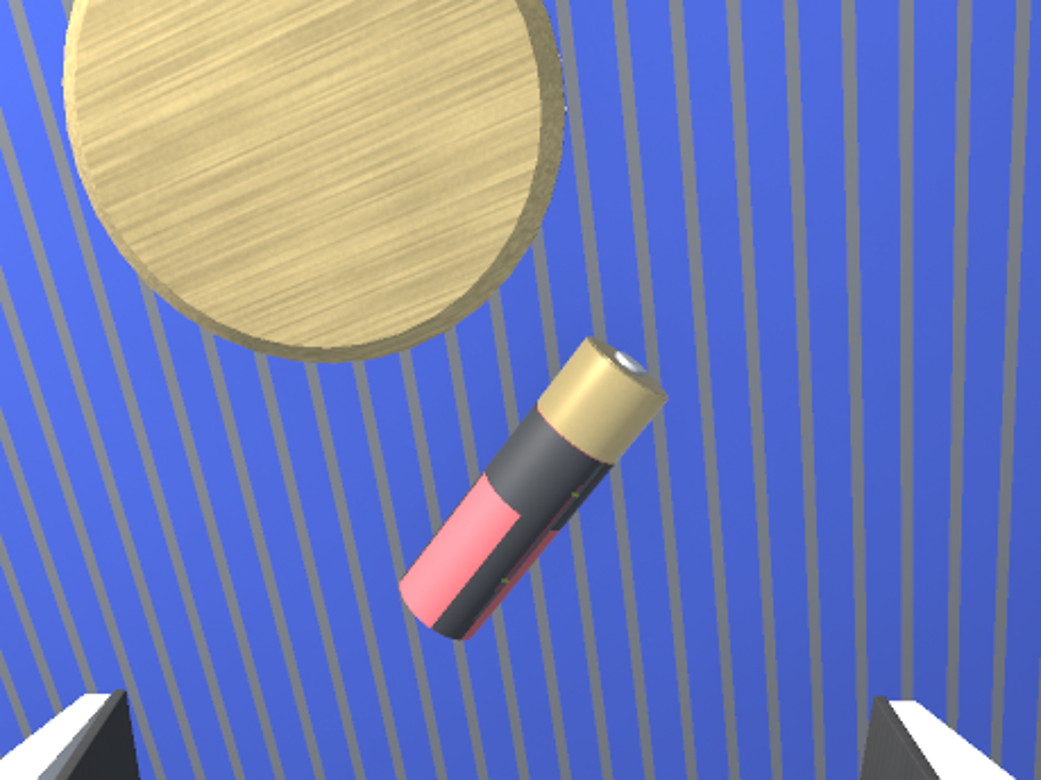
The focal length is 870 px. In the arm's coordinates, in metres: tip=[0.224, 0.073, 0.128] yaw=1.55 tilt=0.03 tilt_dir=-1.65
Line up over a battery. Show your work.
Battery: at (531, 488)
Where the gripper would land: (506, 555)
Error right in the picture: about 0.005 m
Error up in the picture: about 0.016 m
Picture right, in the arm's axes = (cos(yaw), sin(yaw)) = (cos(1.55), sin(1.55)) = (0.021, 1.000)
Picture up, in the arm's axes = (-sin(yaw), cos(yaw)) = (-1.000, 0.021)
Move = error right * picture right + error up * picture up = 0.005 * (0.021, 1.000) + 0.016 * (-1.000, 0.021) = (-0.016, 0.005) m
New position = tip + move = (0.224, 0.073) + (-0.016, 0.005) = (0.208, 0.078) m
Distance to move = sqrt((-0.016)^2 + 0.005^2) = 0.017 m
Lined up before the move (within 0.02 m)? 0.017 < 0.02, so yes
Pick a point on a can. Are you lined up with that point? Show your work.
Can: at (318, 159)
Where the gripper would land: (506, 555)
Error right in the picture: about -0.032 m
Error up in the picture: about 0.080 m
Picture right, in the arm's axes = (cos(yaw), sin(yaw)) = (cos(1.55), sin(1.55)) = (0.021, 1.000)
Picture up, in the arm's axes = (-sin(yaw), cos(yaw)) = (-1.000, 0.021)
Move = error right * picture right + error up * picture up = -0.032 * (0.021, 1.000) + 0.080 * (-1.000, 0.021) = (-0.081, -0.030) m
New position = tip + move = (0.224, 0.073) + (-0.081, -0.030) = (0.143, 0.043) m
Distance to move = sqrt((-0.081)^2 + (-0.030)^2) = 0.086 m
Lined up (within 0.02 m)? 0.086 >= 0.02, so no
